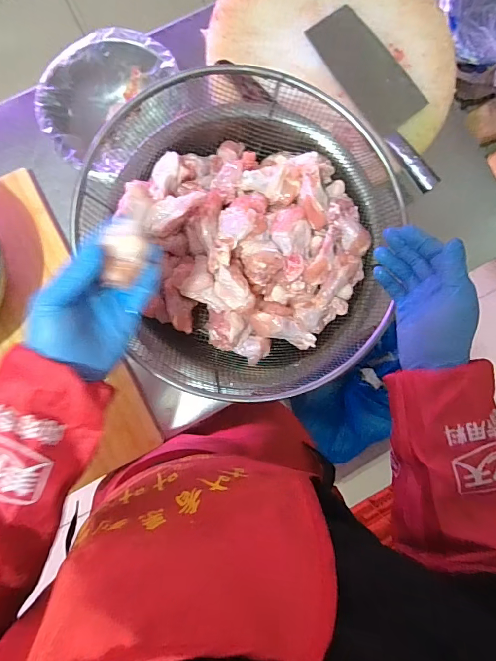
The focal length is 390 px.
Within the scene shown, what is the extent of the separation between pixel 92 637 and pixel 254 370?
0.36 meters

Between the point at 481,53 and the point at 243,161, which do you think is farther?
the point at 481,53

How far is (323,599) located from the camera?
227 mm

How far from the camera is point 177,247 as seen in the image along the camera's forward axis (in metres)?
0.53

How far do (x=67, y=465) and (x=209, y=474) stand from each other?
0.13 meters

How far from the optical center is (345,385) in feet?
3.82

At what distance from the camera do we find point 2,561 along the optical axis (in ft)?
0.96

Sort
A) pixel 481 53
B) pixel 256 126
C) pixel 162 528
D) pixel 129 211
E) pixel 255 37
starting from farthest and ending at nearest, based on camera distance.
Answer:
pixel 481 53 > pixel 255 37 > pixel 256 126 > pixel 129 211 > pixel 162 528

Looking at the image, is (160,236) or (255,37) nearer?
(160,236)

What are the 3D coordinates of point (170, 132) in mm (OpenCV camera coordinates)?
(-103, -265, 527)

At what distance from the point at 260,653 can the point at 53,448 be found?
218 mm

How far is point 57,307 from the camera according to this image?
0.32 m

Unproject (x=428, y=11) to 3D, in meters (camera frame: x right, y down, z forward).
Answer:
(0.294, -0.521, 0.642)

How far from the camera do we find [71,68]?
55.7cm

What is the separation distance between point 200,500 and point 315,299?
11.34 inches

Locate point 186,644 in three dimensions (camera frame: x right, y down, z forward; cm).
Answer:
(-3.0, 15.3, 19.1)

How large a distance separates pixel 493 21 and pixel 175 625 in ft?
5.24

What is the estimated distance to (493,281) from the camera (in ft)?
5.25

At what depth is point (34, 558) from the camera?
318 millimetres

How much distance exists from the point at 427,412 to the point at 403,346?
8.0 cm

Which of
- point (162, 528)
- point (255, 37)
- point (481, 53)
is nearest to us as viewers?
point (162, 528)

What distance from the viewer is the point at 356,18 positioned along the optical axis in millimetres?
625

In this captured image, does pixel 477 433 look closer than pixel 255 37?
Yes
